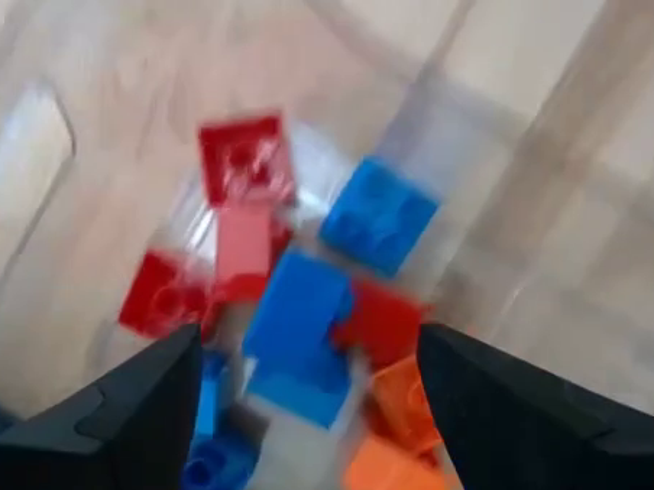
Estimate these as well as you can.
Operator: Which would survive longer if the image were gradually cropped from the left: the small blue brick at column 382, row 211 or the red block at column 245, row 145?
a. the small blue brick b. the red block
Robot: a.
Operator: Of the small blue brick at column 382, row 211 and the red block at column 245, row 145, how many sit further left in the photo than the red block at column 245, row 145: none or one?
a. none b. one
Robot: a.
